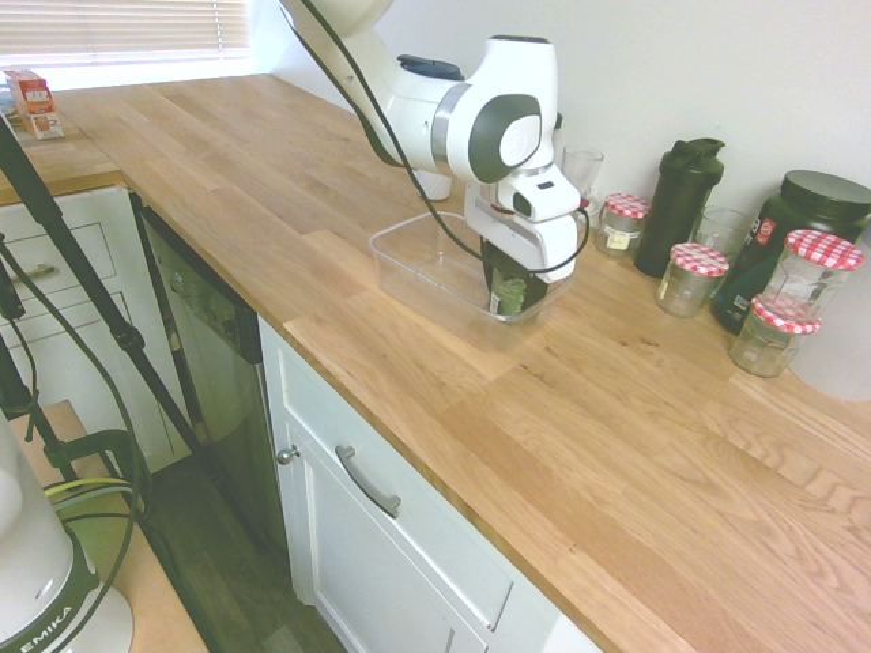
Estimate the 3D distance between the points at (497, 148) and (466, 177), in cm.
4.6
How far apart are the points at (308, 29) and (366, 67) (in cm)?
9.2
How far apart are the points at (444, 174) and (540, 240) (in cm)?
13.3
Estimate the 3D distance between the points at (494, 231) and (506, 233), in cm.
3.0
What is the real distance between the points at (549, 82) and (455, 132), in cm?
12.9
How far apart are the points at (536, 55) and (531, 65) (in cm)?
1.2
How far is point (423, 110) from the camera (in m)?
0.528
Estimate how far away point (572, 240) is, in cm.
61.1
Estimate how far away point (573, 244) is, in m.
0.614
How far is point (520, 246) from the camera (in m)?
0.657
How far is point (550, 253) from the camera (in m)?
0.604
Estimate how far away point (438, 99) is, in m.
0.522
